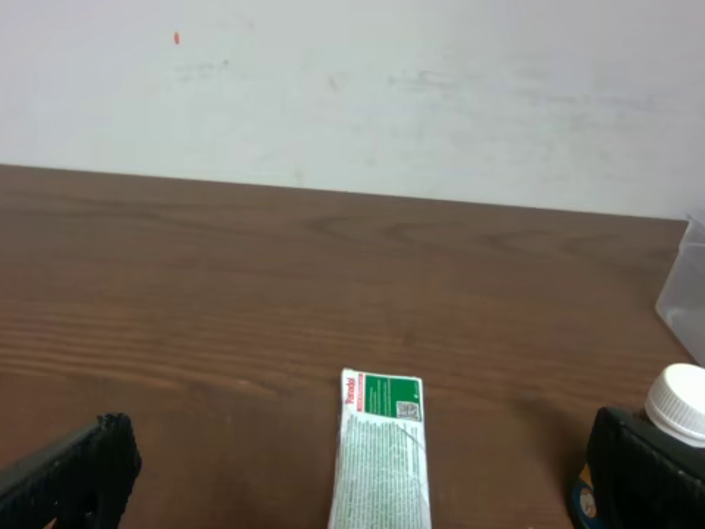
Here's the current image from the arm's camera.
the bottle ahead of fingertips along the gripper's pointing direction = 77 mm
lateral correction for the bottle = 139 mm right
